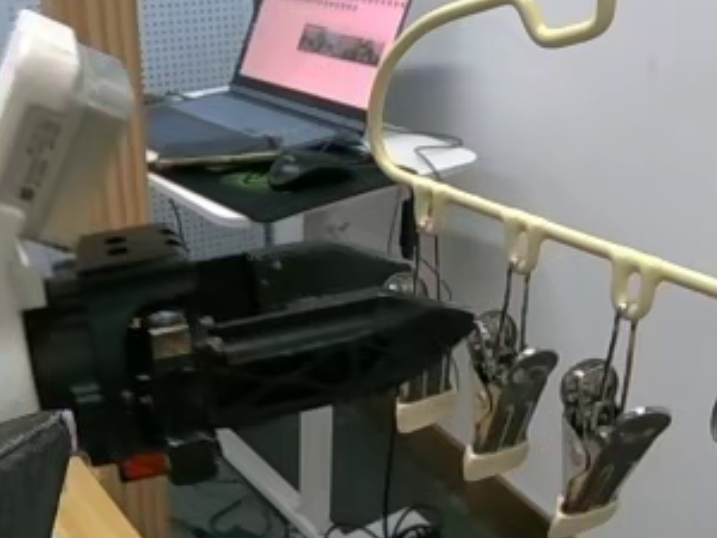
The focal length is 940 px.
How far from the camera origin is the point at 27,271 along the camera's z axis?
0.666ft

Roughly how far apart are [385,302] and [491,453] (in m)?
0.061

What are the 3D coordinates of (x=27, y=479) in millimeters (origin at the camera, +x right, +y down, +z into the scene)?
(-32, 21, 89)

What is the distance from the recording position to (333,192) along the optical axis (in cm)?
112.2

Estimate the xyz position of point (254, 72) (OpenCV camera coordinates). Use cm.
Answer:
(-16.4, -30.3, 147.0)

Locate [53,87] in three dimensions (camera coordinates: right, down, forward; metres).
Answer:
(-0.060, -0.036, 0.184)

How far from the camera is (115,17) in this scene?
48.1cm

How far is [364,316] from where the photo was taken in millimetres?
229

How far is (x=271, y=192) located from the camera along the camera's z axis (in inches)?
44.19

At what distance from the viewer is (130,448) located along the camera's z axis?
21.8 cm

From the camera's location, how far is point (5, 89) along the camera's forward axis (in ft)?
0.622

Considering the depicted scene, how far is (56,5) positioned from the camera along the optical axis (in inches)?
18.53

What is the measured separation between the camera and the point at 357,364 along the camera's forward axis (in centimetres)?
22.7
